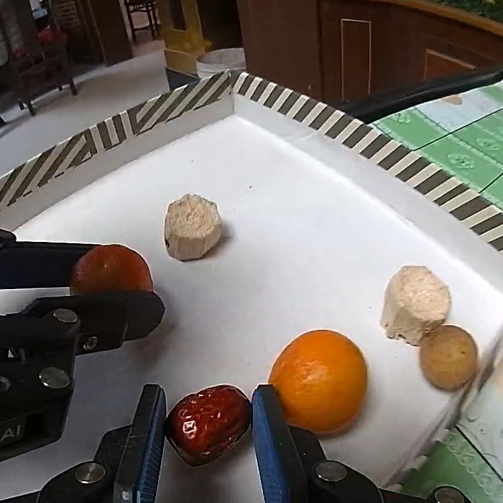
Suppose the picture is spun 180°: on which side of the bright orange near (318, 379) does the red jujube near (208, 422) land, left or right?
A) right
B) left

A

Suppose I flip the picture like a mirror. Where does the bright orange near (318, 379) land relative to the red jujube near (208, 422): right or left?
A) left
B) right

A

